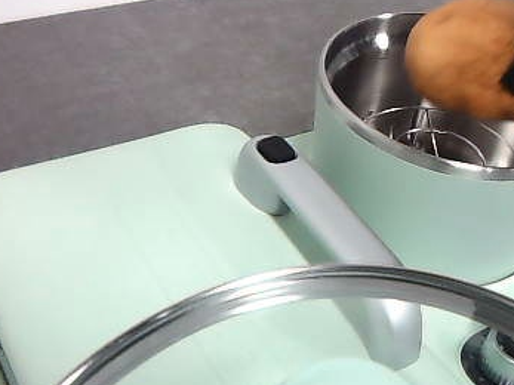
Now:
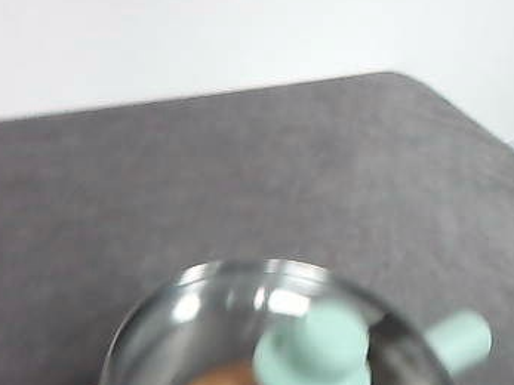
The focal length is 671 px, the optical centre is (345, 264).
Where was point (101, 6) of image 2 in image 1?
out of view
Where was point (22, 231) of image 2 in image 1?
[254, 55]
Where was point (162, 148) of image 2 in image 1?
[356, 0]
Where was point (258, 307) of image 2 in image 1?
hidden
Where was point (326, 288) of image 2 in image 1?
hidden
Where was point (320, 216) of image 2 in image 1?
hidden
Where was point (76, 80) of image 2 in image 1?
out of view
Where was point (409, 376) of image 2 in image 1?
out of view
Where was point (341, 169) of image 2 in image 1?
out of view
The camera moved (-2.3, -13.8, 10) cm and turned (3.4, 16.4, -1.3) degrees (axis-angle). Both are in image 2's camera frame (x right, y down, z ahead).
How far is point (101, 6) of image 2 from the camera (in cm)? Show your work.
Same point in image 1: out of view, so can't triangulate
Estimated depth: about 56.8 cm
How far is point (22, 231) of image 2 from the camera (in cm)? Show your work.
Same point in image 1: (254, 55)
Lens distortion: small
Without the rotation = (254, 55) rotated by (-3.4, -16.4, 1.3) degrees = (53, 78)
Parallax in y = 78 - 231 = -153 px
Pixels from centre = 78 - 264 = -186 px
Depth = (focal length * move down - pixels from centre * move ahead) / parallax = (671 * (-13.8) - (-186) * 10) / (-153) = (-9259.8 - (-1860)) / (-153) = -7399.8 / (-153) = 48.4 cm
